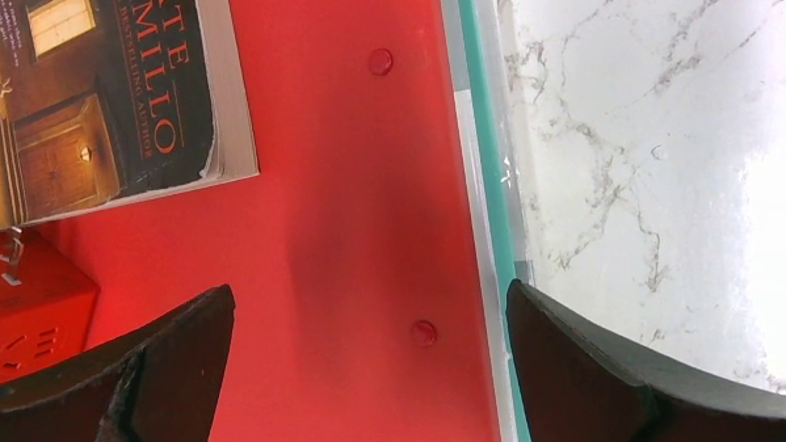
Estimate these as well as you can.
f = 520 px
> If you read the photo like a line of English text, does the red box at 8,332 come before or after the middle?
Before
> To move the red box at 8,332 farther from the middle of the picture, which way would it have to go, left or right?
Left
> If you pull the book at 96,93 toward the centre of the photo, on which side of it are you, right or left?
Right
